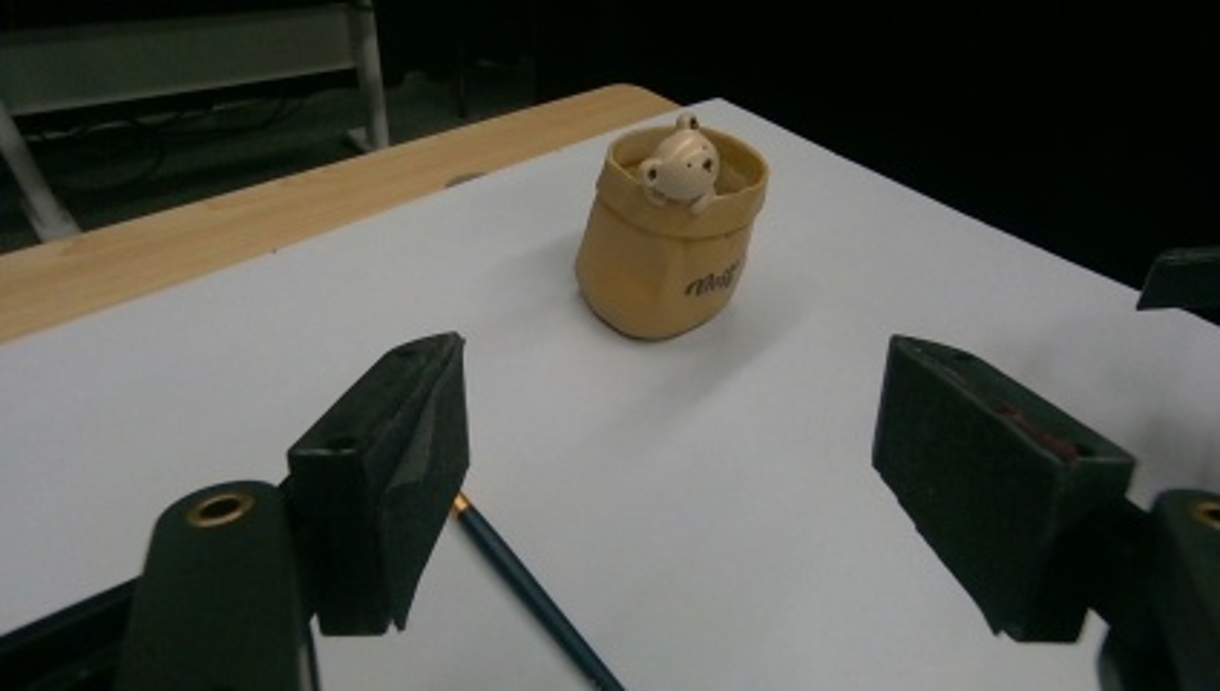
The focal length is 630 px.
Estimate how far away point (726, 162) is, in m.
0.30
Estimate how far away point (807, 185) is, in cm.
44.5
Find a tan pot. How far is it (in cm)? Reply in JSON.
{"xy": [663, 251], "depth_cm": 26.9}
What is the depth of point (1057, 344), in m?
0.35
